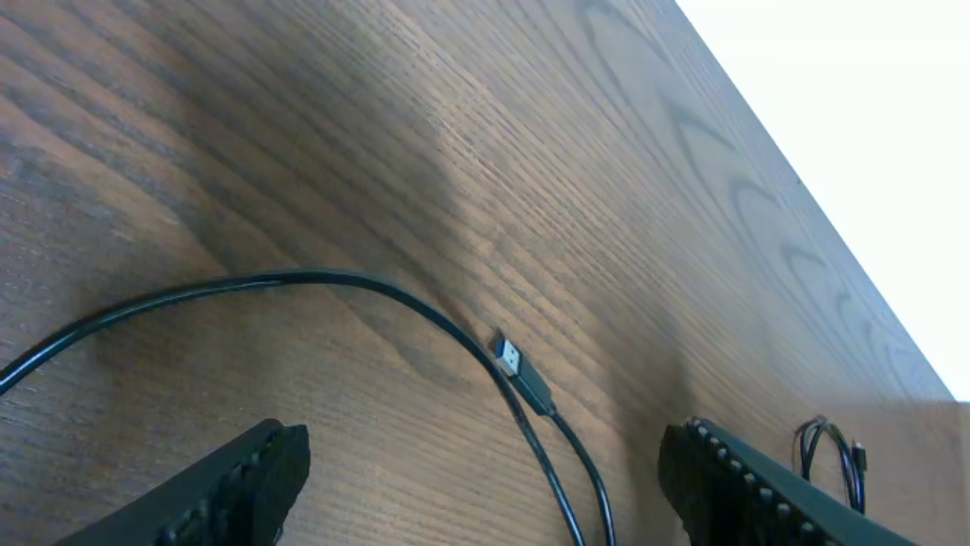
### Q: how far are the fingertips from the plug at (513, 361)? Tell me briefly.
Looks like 124 millimetres.

